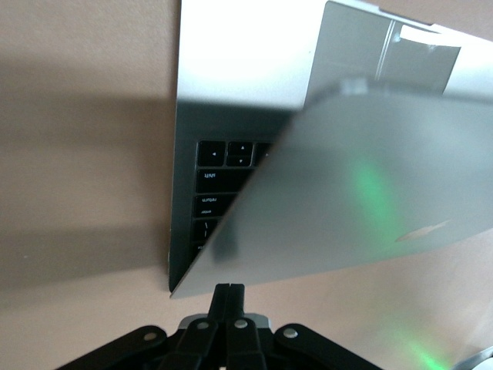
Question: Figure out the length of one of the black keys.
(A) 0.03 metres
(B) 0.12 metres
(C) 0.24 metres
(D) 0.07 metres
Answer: (A) 0.03 metres

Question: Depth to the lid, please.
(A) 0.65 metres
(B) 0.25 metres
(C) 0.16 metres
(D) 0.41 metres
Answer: (B) 0.25 metres

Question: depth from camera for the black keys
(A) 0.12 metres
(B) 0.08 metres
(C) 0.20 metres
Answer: (C) 0.20 metres

